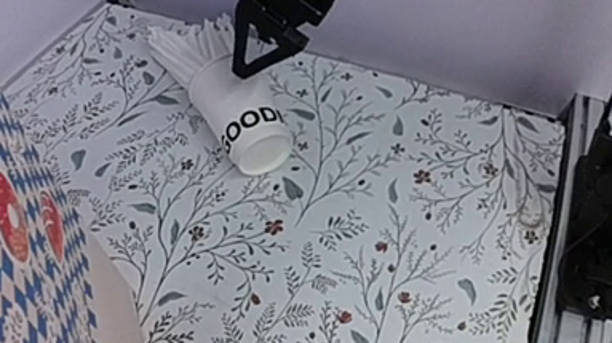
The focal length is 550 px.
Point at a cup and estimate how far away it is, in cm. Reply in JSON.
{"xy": [237, 107], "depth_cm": 52.8}
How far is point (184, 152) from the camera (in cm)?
57.5
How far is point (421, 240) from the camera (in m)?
0.511
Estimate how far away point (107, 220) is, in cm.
50.3
